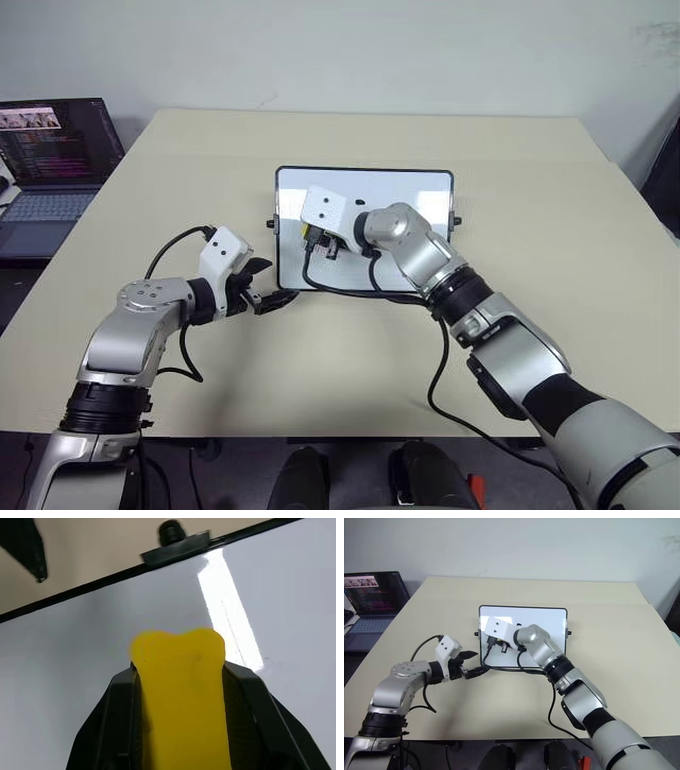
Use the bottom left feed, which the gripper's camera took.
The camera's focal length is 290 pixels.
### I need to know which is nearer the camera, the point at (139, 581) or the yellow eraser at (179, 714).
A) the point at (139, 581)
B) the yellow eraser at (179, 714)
B) the yellow eraser at (179, 714)

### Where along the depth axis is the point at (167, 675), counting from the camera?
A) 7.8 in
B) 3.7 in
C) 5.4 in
B) 3.7 in

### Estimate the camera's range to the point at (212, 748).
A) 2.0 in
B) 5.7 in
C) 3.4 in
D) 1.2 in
C) 3.4 in

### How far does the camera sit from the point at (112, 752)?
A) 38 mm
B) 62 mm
B) 62 mm

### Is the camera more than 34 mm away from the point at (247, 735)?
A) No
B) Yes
B) Yes

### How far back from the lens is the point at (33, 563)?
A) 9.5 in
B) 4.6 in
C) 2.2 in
B) 4.6 in

